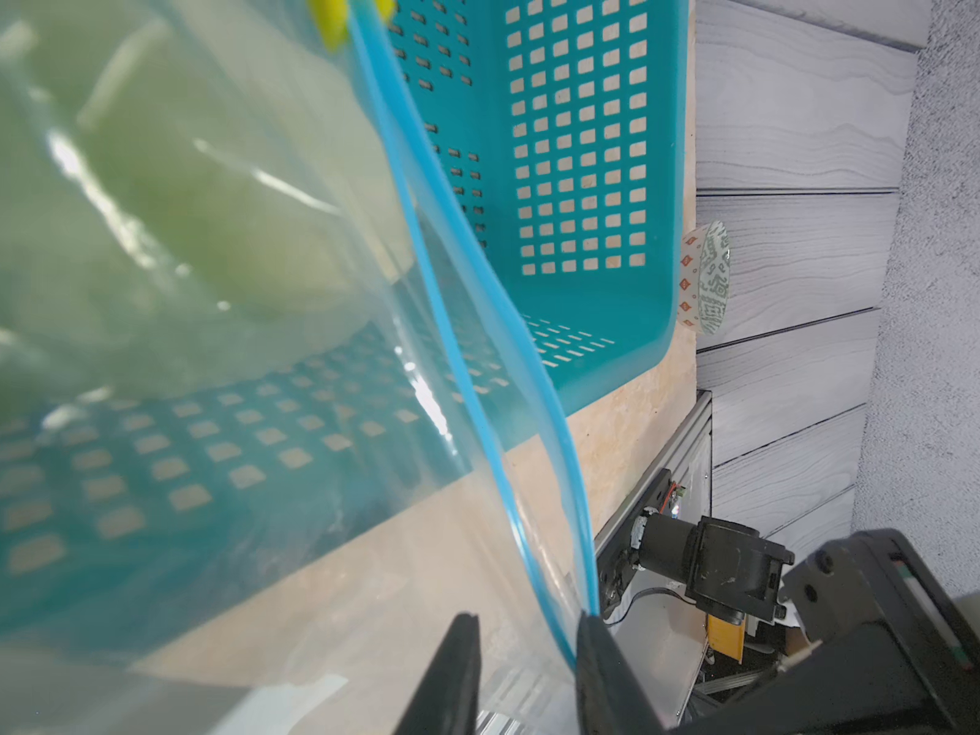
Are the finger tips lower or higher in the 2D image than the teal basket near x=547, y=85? lower
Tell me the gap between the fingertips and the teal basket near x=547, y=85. around 24.0 cm
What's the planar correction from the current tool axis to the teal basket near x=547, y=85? right by 1.8 cm, up by 12.5 cm
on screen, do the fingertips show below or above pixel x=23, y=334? below
